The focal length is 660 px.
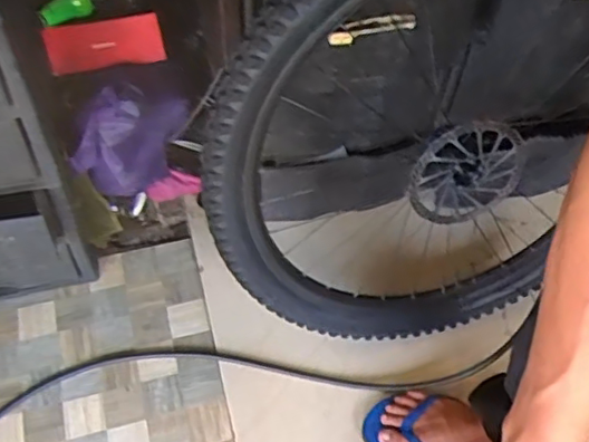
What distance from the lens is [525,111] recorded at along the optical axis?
1123 millimetres

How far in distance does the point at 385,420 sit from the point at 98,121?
0.667 m

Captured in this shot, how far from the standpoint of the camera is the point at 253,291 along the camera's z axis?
1.005 metres

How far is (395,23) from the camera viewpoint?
0.844 m

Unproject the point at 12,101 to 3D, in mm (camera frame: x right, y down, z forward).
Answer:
(-368, -157, 866)

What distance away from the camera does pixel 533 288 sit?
1161 mm

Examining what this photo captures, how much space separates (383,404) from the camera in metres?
1.112

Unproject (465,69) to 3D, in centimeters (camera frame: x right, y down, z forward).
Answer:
(27.0, -23.8, 103.5)

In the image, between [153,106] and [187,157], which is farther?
[187,157]

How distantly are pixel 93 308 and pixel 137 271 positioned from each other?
0.103 m

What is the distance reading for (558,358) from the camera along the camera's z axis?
400mm

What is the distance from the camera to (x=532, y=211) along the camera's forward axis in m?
1.303

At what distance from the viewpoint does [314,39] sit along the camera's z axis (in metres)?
0.780

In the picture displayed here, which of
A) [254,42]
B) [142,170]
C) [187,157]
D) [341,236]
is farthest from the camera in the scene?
[187,157]

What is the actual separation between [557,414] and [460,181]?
57.4cm

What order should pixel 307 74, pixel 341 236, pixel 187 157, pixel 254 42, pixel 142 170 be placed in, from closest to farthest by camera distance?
pixel 254 42 < pixel 307 74 < pixel 341 236 < pixel 142 170 < pixel 187 157

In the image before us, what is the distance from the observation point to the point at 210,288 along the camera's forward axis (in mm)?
1241

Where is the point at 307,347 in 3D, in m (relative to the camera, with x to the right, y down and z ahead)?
(0.023, 0.226, 1.176)

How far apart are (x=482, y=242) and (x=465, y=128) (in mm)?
461

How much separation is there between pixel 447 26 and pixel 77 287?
80.3 cm

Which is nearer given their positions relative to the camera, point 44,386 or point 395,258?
point 44,386

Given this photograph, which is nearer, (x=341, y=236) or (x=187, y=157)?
(x=341, y=236)

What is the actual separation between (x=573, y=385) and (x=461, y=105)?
2.506 feet
